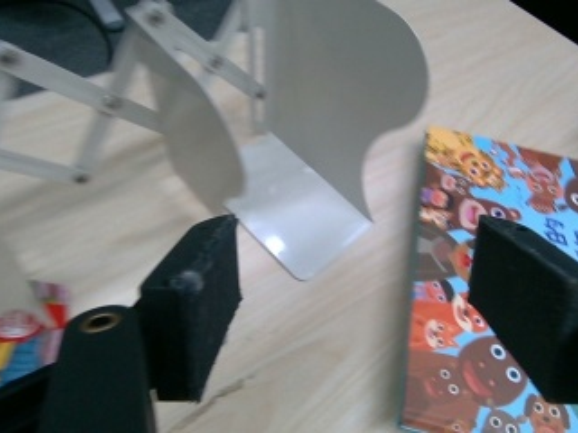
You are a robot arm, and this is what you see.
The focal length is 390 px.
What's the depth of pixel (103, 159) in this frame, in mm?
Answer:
approx. 361 millimetres
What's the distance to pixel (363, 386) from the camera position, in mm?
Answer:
approx. 266 millimetres
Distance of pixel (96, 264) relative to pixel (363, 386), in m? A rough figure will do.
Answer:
approx. 0.22 metres
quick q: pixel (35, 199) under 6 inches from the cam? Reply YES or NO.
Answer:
NO
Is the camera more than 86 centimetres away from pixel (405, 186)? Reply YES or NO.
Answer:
NO
